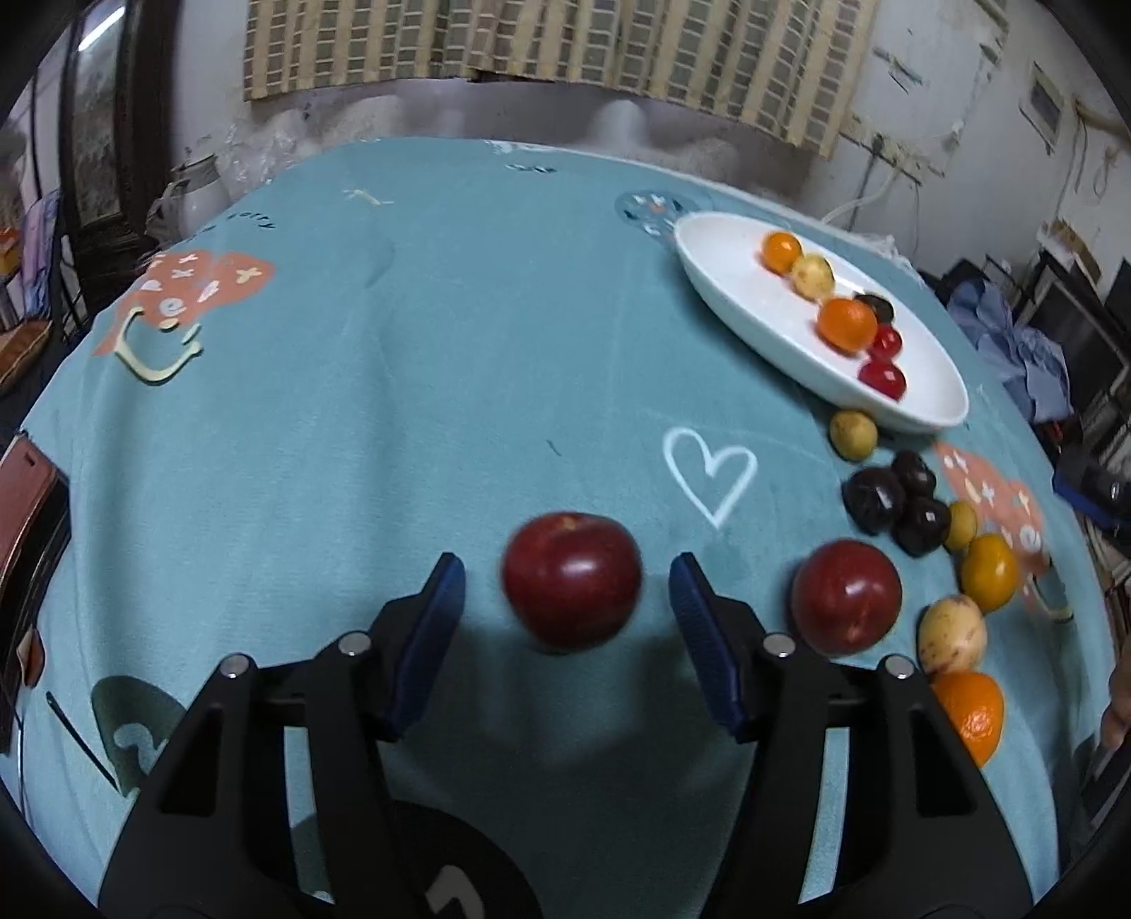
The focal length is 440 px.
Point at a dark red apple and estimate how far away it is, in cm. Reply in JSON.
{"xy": [571, 569], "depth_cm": 9.4}
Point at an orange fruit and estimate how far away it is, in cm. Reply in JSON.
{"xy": [846, 324], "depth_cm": 23.7}
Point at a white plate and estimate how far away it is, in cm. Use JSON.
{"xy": [720, 247], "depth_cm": 30.5}
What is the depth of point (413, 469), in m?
0.145
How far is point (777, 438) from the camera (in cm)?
19.1
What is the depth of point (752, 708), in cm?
5.9
